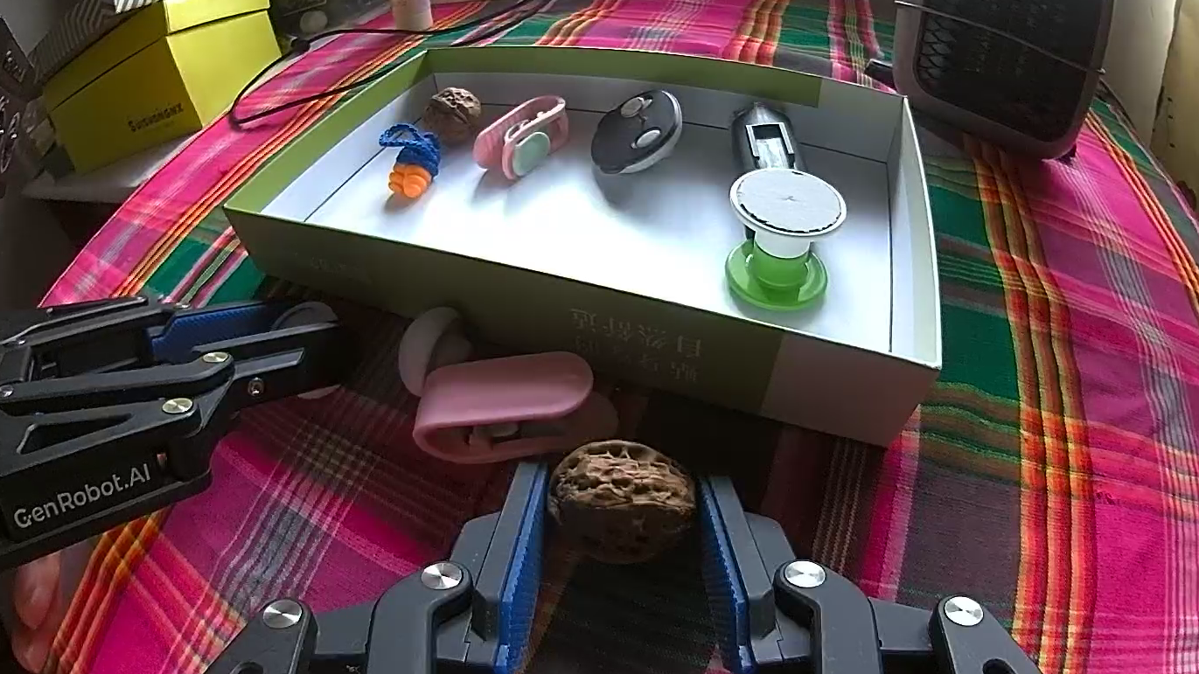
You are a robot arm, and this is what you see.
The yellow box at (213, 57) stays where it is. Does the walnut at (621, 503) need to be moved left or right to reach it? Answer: Left.
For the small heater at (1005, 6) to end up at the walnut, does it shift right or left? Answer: Left.
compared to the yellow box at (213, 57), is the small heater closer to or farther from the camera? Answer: Closer.
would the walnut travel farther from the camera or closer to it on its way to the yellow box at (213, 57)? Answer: Farther.
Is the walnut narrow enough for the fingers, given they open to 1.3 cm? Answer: No.
